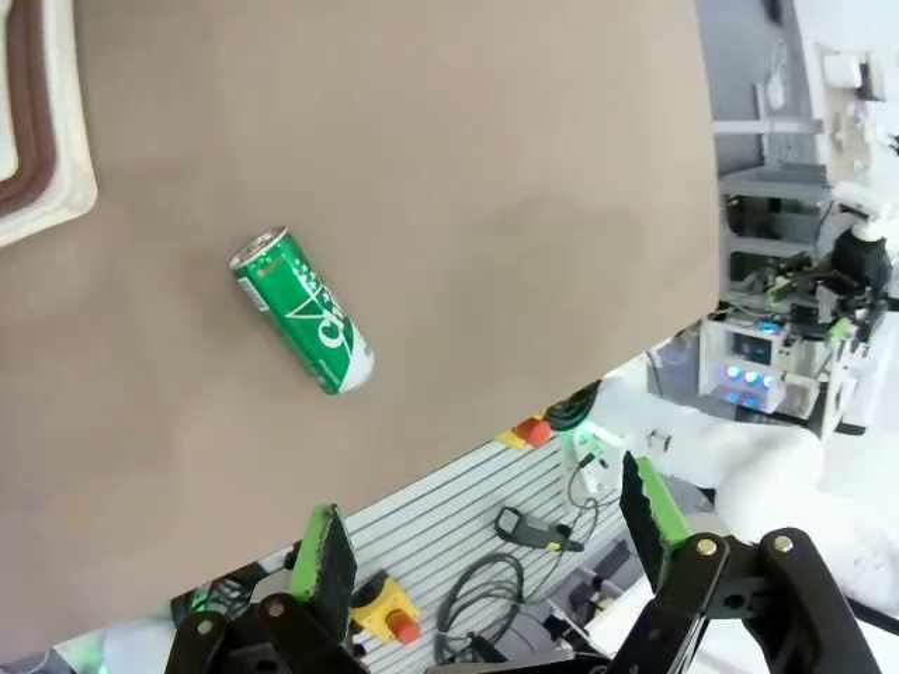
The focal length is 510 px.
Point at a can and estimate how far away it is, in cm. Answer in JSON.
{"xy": [302, 311], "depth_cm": 35.1}
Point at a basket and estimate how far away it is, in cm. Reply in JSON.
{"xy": [63, 169], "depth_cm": 25.7}
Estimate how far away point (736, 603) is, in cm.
8.9
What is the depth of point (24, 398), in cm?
27.9
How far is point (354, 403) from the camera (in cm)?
45.1
